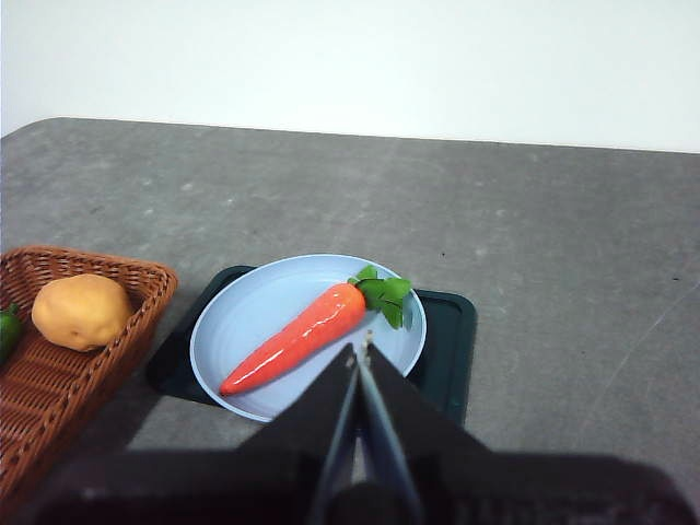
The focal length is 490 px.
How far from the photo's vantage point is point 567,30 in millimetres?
629

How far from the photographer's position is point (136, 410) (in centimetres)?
39.4

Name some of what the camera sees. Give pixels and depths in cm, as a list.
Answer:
- plate (235, 329): 44.1 cm

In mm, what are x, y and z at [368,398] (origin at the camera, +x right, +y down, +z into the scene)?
(2, 30, 107)

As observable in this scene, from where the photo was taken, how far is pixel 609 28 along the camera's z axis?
61.6 centimetres

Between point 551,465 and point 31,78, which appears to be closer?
point 551,465

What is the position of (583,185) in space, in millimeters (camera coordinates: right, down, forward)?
(284, -96, 627)

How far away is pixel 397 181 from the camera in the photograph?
0.661 metres

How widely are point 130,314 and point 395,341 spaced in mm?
227

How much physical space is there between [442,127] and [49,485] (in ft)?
2.097

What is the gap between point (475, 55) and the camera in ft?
2.214

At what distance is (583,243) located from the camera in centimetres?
53.3

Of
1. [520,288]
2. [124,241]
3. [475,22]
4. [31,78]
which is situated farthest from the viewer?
[31,78]

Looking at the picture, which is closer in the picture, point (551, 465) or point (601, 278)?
point (551, 465)

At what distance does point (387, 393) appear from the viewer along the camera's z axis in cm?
9.9

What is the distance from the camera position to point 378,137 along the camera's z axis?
2.542 ft

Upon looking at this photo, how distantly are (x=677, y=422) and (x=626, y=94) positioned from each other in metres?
0.465

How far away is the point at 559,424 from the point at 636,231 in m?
0.283
